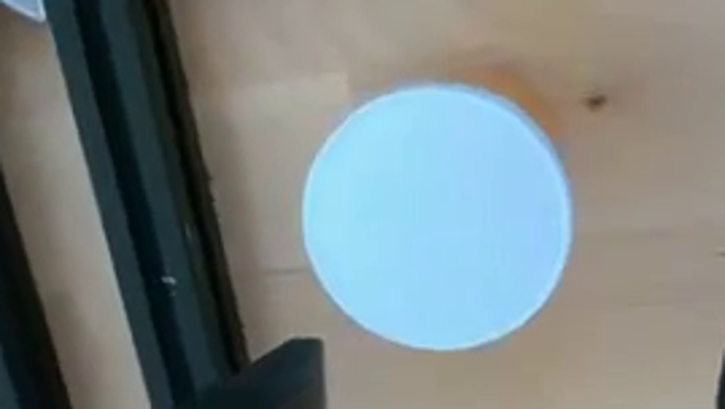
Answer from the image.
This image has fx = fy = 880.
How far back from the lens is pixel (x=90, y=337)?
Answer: That's 0.240 m.
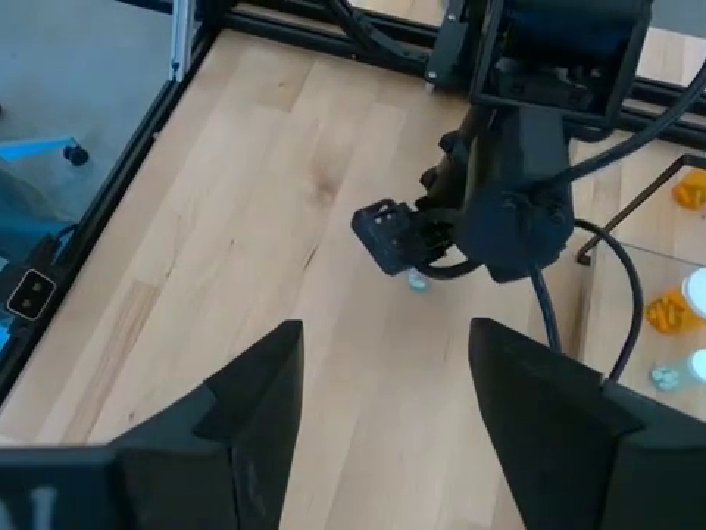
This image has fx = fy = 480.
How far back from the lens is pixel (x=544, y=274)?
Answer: That's 0.517 m.
